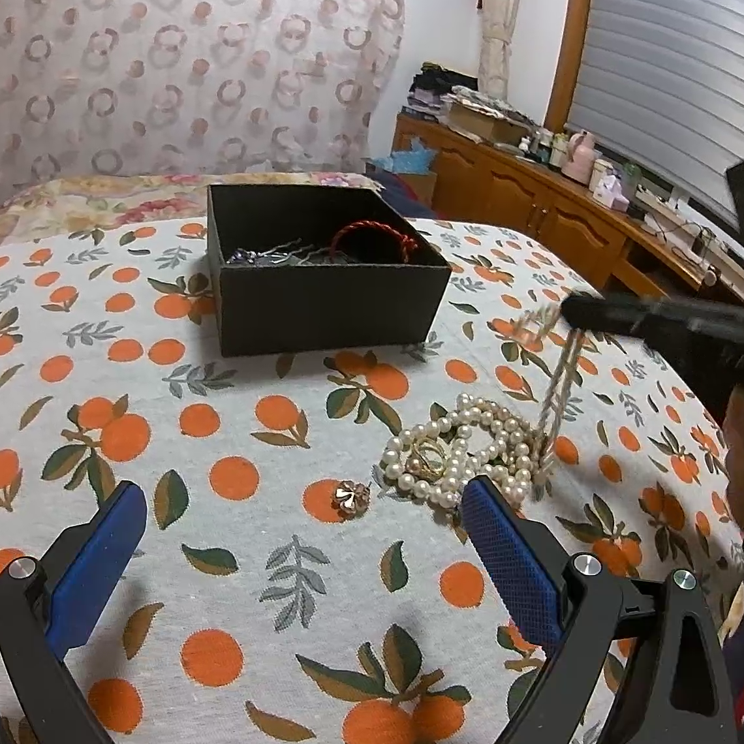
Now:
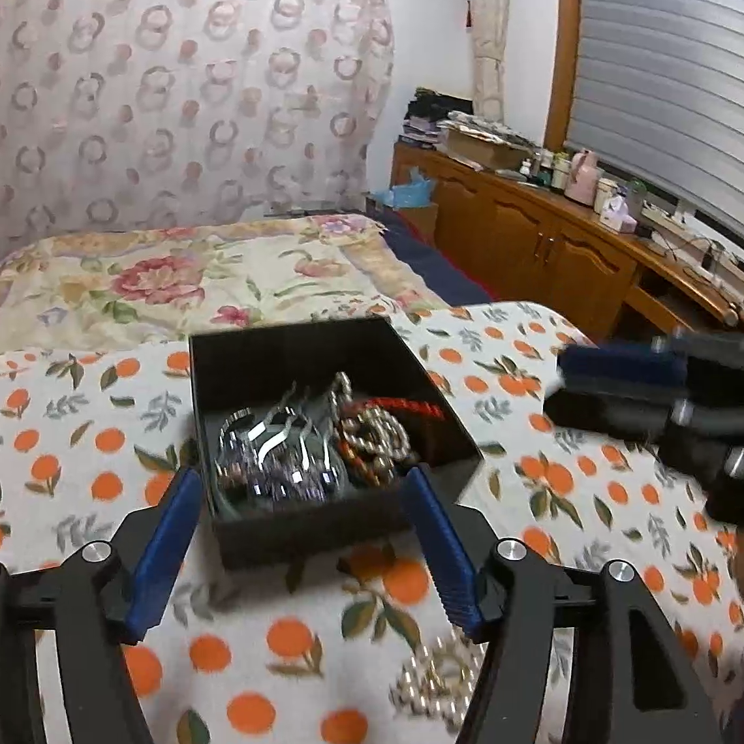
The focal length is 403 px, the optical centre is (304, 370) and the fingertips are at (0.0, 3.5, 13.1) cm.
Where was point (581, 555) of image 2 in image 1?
[553, 397]
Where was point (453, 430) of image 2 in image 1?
[426, 253]
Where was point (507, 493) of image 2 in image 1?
[480, 337]
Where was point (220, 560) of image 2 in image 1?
[219, 348]
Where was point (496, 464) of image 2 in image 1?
[470, 318]
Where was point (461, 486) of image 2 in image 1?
[433, 297]
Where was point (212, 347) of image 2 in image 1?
[229, 194]
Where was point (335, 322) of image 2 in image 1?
[336, 188]
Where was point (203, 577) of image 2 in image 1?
[201, 359]
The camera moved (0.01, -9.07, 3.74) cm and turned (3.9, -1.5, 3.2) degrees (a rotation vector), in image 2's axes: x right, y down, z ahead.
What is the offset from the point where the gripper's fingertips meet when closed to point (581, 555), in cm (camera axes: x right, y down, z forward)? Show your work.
Match in image 1: (553, 397)
Lens distortion: too large to triangulate
Depth ≈ 18.7 cm
Right of the camera ≈ 17.2 cm
Down from the camera ≈ 11.5 cm
From the fingertips = (right, down, depth) - fingertips = (17.2, 11.5, 18.7) - (0.0, 3.5, 13.1) = (17.2, 8.0, 5.6) cm
If I closed now, would that point be between the fingertips? no
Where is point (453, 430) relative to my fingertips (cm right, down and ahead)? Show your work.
Match in image 1: (426, 253)
Lens distortion: too large to triangulate
Depth ≈ 19.8 cm
Right of the camera ≈ 7.7 cm
Down from the camera ≈ 3.1 cm
From the fingertips = (right, down, depth) - fingertips = (7.7, 3.1, 19.8) - (0.0, 3.5, 13.1) = (7.7, -0.4, 6.7) cm
If I closed now, would that point be between the fingertips? no
